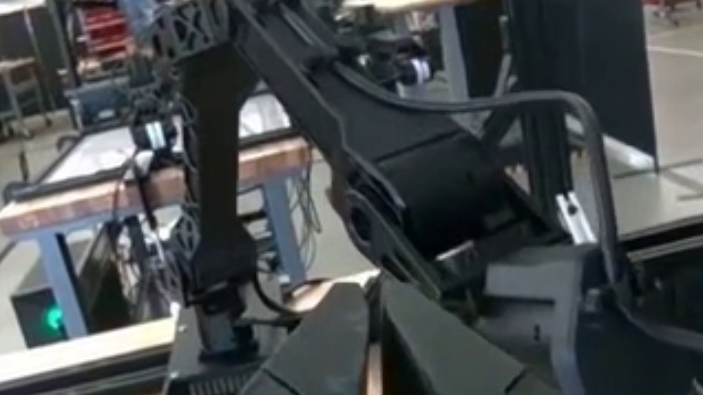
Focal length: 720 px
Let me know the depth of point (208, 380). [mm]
Looks like 658 mm.

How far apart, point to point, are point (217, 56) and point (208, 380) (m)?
Straight line: 0.309 m.

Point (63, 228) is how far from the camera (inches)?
Roughly 66.6 in.

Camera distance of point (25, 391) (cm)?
It's about 76.2 cm away.

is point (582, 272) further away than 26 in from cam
no

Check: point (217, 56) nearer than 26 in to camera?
yes

